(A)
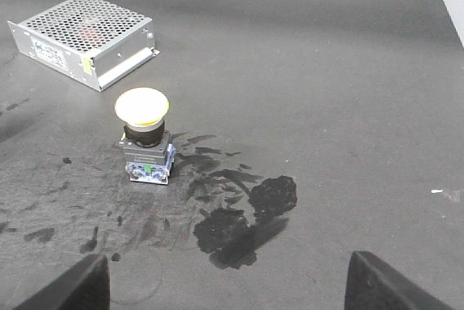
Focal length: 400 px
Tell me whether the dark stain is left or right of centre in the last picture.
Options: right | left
left
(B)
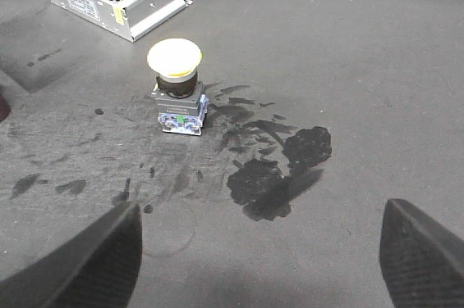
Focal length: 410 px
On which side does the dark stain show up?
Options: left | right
left
